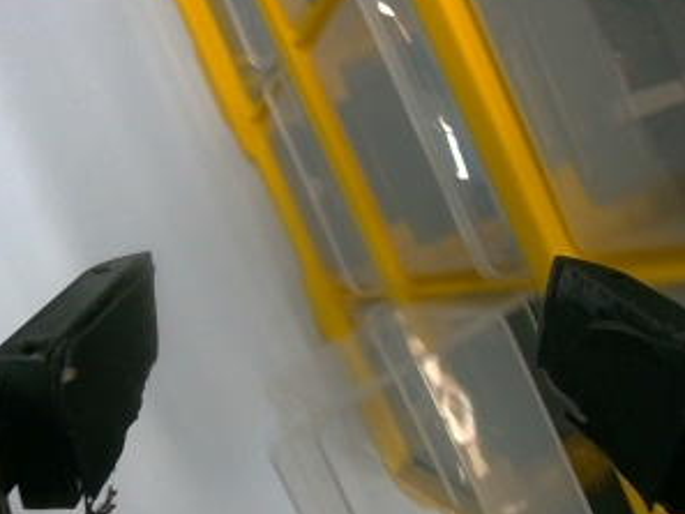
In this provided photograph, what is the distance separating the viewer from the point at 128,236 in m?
0.301

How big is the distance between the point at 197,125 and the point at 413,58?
20.9 centimetres

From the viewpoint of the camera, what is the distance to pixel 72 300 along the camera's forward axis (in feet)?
0.246

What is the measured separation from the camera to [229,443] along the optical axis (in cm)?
31.2

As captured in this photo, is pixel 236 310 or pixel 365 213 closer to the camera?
pixel 365 213

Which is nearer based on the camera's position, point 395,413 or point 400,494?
point 395,413

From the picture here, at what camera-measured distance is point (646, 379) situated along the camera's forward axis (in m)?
0.075

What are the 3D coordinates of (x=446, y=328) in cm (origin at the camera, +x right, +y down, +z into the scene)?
(3.6, 2.5, 18.0)

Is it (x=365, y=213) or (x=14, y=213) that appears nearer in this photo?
(x=365, y=213)

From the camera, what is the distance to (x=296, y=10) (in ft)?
0.703

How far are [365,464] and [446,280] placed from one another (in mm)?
194

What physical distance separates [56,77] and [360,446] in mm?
310

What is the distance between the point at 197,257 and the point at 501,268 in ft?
0.695

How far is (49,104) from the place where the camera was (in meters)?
0.292

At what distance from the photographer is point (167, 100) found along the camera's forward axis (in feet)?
1.043

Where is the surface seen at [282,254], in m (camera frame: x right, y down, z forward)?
(-0.041, -0.002, 0.336)

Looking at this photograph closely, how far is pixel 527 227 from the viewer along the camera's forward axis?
0.475 ft
